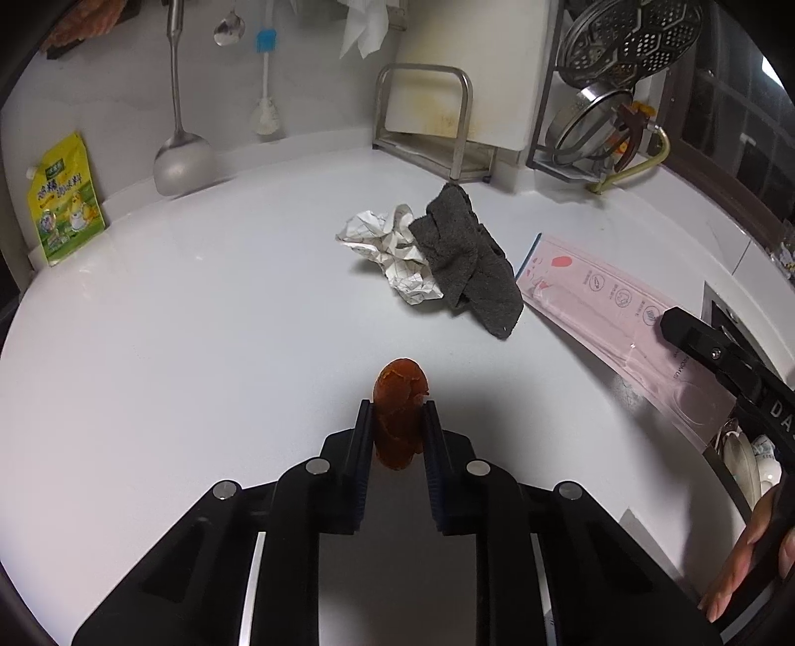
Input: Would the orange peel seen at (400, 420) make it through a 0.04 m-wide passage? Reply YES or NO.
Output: YES
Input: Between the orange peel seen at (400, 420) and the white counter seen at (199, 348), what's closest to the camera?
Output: the orange peel
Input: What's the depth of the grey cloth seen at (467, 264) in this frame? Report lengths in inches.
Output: approx. 6 in
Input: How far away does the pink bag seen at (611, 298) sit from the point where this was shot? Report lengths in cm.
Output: approx. 15 cm
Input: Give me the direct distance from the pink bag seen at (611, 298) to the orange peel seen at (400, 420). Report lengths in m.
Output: approx. 0.14 m
